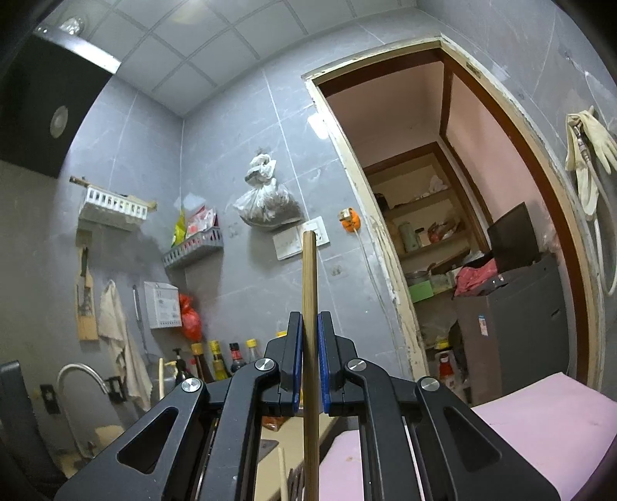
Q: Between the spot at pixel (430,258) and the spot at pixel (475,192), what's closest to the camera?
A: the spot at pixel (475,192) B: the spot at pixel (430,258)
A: A
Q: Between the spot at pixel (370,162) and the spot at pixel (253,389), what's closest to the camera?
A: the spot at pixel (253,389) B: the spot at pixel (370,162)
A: A
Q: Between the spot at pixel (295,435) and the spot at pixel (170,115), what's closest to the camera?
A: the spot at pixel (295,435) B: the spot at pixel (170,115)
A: A
